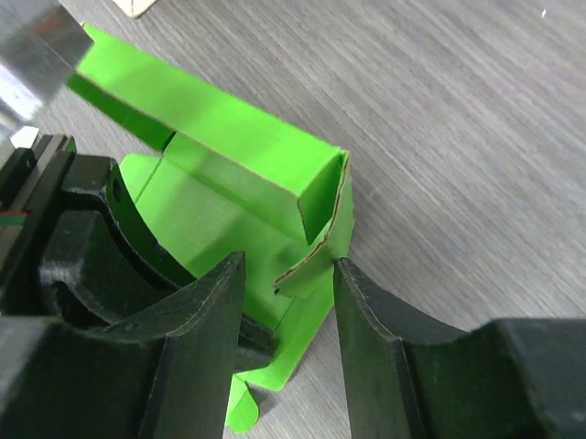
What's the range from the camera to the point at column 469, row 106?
182mm.
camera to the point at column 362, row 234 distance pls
186mm.
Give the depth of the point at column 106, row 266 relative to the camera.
103mm.
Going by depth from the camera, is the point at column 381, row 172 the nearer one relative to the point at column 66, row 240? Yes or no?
No.
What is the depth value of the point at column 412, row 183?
184mm.
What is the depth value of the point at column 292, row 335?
184mm.
